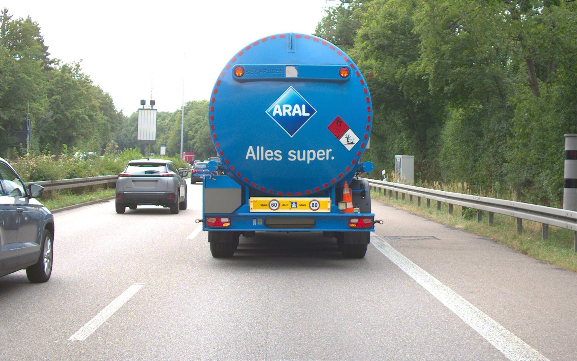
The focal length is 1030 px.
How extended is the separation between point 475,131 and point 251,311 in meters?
32.8

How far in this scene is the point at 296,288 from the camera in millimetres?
13257

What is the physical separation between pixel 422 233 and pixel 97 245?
7.30m

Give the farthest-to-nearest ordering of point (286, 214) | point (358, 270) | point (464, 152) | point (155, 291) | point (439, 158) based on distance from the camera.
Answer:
point (439, 158), point (464, 152), point (358, 270), point (286, 214), point (155, 291)

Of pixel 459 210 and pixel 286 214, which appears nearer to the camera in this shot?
pixel 286 214

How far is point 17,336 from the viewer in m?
9.00

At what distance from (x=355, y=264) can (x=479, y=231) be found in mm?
8123

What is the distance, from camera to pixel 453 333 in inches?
371

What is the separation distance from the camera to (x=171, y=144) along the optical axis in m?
70.3

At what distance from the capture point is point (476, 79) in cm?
3638

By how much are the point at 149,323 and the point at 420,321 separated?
104 inches

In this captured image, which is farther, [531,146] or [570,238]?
[531,146]

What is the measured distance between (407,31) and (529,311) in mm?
31516

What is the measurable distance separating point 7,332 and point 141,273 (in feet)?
16.5

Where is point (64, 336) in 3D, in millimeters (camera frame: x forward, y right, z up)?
(8995, -1938, -1380)

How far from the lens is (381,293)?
12.1 m

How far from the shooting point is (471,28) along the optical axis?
1352 inches

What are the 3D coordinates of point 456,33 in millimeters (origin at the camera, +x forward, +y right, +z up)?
(36903, 6098, 5105)

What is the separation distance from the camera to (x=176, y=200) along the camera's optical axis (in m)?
27.8

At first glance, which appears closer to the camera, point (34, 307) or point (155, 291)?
point (34, 307)

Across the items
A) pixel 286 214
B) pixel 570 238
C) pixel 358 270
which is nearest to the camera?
pixel 286 214

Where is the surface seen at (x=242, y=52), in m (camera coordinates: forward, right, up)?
(14.12, -0.61, 1.69)

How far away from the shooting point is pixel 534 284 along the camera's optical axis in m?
13.2
